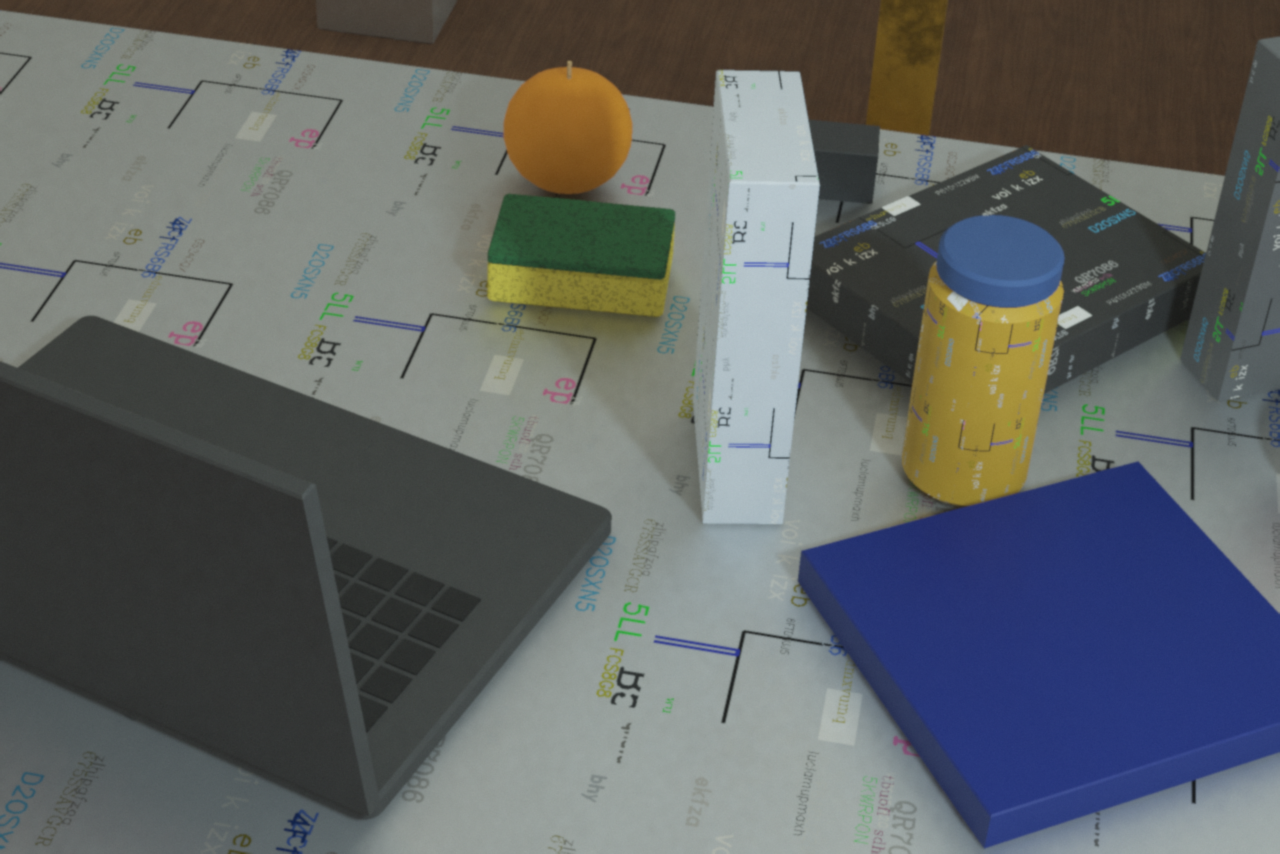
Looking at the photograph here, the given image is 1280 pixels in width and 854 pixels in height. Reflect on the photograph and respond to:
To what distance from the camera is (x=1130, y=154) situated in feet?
9.853

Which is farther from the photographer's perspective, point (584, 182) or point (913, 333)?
point (584, 182)

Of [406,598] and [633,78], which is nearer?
[406,598]

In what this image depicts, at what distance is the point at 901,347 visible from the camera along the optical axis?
112.3cm

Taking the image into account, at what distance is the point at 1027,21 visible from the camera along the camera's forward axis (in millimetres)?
3289

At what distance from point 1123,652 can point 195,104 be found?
2.186 ft

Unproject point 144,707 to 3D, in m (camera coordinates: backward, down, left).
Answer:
(-0.910, 0.116, 0.206)

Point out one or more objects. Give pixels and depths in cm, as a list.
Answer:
- block (845, 160): 124.3 cm
- sponge (581, 255): 115.3 cm

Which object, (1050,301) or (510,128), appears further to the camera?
(510,128)

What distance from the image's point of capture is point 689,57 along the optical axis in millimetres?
3162

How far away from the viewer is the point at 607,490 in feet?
3.456

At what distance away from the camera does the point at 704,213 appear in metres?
1.245

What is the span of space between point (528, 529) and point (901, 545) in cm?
17.1

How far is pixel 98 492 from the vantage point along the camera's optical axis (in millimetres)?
805

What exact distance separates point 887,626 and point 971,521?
85mm

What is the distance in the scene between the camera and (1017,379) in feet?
3.284

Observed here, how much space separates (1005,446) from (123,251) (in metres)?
0.493

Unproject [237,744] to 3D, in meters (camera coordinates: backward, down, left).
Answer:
(-0.891, 0.129, 0.164)
